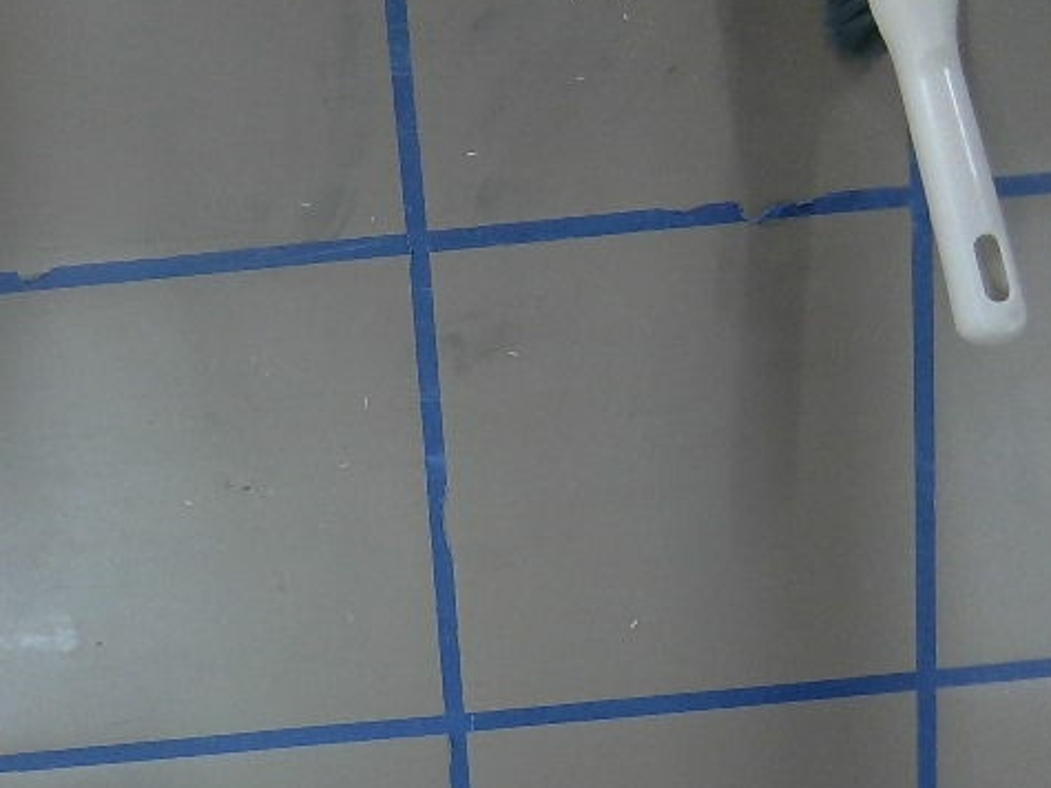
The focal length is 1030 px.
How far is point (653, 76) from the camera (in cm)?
47.3
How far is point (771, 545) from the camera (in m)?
0.507
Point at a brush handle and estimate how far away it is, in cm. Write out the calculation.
Location: (974, 244)
Edge pixels: (930, 52), (996, 341)
Span in pixels = sqrt((996 - 930)**2 + (341 - 52)**2) = 296 px
Physical span ~ 12.1 cm
Depth = focal length * physical span / span in pixels = 1030 * 12.1 / 296 = 42.1 cm
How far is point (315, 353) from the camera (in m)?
0.492
